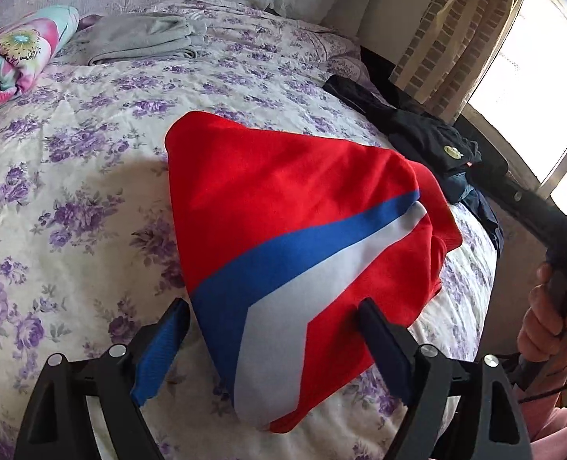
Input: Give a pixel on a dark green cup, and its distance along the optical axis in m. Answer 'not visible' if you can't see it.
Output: not visible
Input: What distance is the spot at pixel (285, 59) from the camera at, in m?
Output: The camera is 0.54 meters from the spot at pixel (285, 59).
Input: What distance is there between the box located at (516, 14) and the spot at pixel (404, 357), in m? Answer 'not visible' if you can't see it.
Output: not visible
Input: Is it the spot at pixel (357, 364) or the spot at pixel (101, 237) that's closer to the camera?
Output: The spot at pixel (357, 364), I think.
